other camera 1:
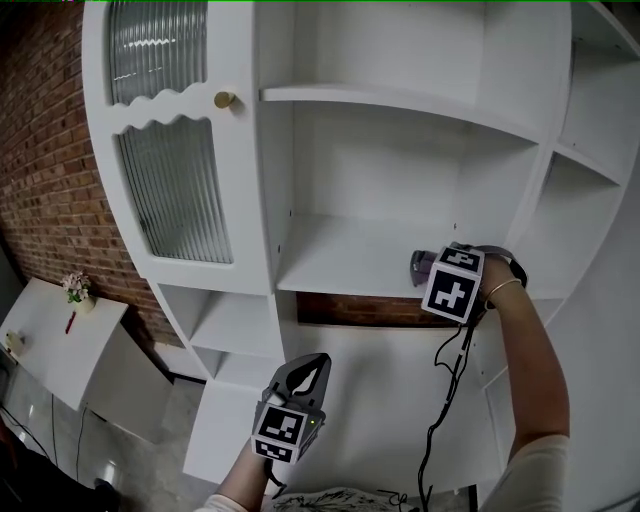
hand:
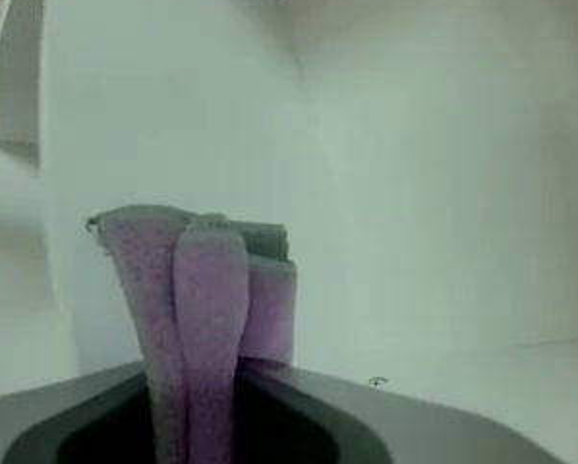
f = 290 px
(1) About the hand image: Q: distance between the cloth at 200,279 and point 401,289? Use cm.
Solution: 22.1cm.
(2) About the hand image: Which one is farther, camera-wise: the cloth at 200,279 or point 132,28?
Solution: Point 132,28.
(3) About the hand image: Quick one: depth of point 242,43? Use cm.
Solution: 19.8cm.
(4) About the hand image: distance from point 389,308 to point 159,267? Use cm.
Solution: 23.6cm.
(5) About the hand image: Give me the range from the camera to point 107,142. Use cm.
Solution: 10.3cm.
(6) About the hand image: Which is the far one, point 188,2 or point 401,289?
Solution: Point 401,289.
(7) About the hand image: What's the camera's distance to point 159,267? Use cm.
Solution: 8.8cm.
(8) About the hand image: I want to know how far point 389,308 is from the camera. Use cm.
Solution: 27.3cm.
